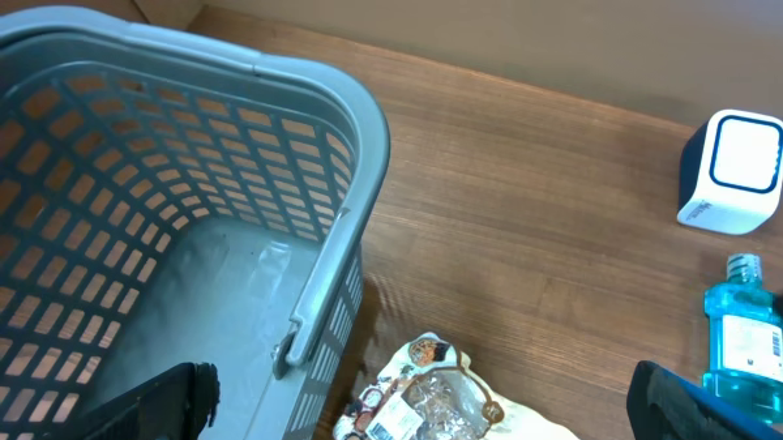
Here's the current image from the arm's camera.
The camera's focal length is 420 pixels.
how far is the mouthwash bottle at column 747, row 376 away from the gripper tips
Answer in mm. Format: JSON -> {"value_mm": 392}
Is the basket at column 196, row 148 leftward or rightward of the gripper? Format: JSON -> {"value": "left"}
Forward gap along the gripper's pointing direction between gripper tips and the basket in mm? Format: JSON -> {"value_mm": 301}
